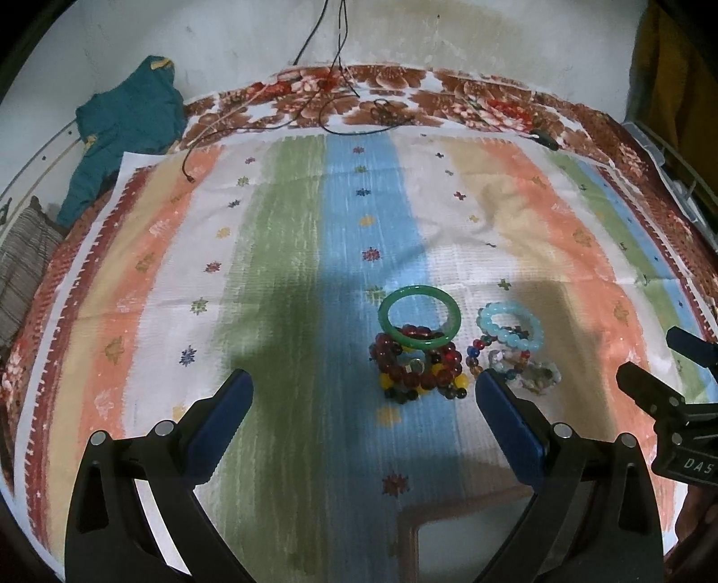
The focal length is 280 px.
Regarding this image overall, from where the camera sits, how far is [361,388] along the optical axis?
22.2 centimetres

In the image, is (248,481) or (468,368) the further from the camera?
(468,368)

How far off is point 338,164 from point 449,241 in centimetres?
22.7

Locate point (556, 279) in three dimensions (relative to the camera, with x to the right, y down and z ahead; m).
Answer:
(0.237, -0.020, 0.280)

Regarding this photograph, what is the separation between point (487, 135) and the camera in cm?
50.4

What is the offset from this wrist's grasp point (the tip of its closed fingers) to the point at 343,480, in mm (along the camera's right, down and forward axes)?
(-15, 106, 45)

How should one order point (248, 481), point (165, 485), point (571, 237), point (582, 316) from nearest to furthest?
point (165, 485)
point (248, 481)
point (582, 316)
point (571, 237)

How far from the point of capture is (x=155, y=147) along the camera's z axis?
470mm

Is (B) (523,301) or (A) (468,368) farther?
(B) (523,301)

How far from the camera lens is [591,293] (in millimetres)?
269

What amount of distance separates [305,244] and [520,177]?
0.397 meters

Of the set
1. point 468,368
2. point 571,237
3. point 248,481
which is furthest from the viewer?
point 571,237

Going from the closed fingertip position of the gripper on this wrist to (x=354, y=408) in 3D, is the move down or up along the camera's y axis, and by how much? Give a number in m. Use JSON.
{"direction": "down", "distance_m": 0.057}

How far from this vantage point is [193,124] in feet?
1.771

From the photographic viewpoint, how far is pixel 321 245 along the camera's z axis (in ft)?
1.024

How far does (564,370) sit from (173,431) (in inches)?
12.11

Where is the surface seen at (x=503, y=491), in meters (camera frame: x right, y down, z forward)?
(0.116, 0.163, 0.165)

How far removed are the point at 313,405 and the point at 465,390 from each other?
12.9 cm

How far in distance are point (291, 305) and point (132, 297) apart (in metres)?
0.231

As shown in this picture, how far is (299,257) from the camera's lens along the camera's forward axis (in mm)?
301

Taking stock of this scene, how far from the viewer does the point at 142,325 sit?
0.799 feet

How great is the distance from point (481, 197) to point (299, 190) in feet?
0.880

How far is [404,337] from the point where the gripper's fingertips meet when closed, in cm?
10.9

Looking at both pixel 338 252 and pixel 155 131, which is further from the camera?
pixel 155 131

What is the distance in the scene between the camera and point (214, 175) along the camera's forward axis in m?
0.407

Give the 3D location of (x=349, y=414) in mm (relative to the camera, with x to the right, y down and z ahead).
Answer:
(-11, 95, 209)

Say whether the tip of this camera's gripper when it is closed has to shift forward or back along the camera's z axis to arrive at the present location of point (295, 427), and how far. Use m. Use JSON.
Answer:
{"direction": "forward", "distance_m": 0.068}
